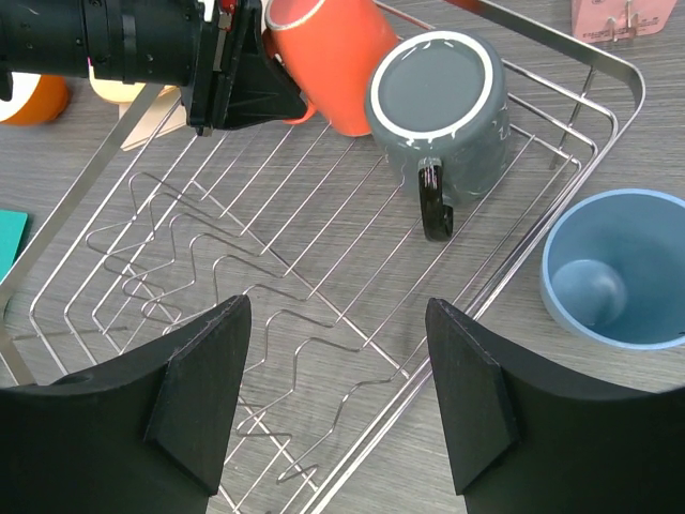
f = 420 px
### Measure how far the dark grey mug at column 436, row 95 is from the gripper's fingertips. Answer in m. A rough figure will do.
about 0.15m

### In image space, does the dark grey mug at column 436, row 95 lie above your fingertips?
yes

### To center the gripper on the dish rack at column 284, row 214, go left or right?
left

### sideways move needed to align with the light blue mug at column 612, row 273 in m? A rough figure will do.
right by 0.19m

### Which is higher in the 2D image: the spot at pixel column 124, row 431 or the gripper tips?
the gripper tips

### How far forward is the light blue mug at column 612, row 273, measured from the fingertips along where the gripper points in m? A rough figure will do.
about 0.09m

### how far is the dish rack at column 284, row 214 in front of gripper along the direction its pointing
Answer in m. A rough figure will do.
about 0.20m

